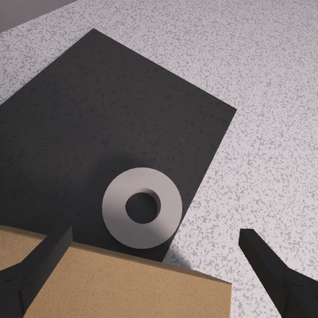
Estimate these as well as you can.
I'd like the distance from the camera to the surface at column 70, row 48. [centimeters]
26 cm
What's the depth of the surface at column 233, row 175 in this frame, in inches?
9 in
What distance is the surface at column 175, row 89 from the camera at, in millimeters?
264 mm
